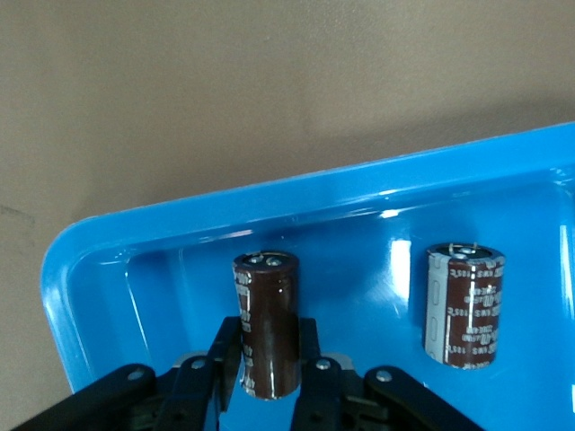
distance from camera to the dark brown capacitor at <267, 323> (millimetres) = 144
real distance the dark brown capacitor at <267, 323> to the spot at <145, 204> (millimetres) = 87
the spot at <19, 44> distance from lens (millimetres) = 166
